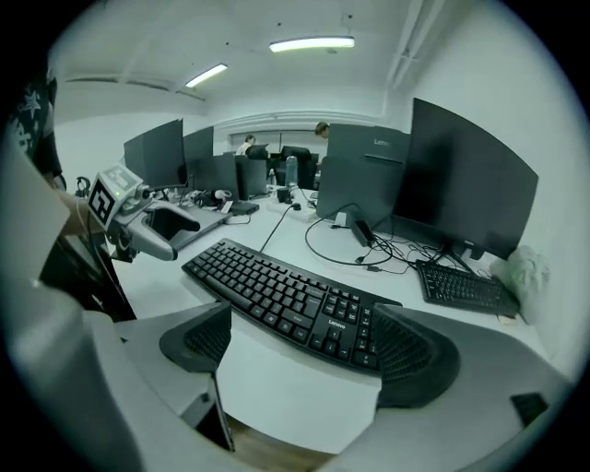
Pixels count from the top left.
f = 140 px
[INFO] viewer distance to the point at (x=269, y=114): 2531 mm
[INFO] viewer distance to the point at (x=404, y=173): 308 mm
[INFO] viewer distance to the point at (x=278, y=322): 189 mm
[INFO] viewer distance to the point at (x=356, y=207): 490 mm
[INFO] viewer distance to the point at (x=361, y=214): 491 mm
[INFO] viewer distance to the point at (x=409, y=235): 452 mm
